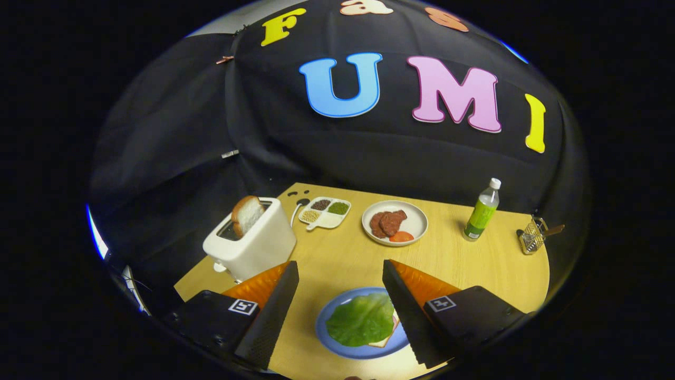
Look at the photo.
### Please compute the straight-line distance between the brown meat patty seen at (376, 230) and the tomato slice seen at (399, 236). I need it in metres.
Looks like 0.071 m.

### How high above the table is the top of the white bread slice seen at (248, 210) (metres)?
It reaches 0.221 m.

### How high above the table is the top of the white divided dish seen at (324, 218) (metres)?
Its top is 0.018 m up.

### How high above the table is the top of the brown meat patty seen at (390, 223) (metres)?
It reaches 0.029 m.

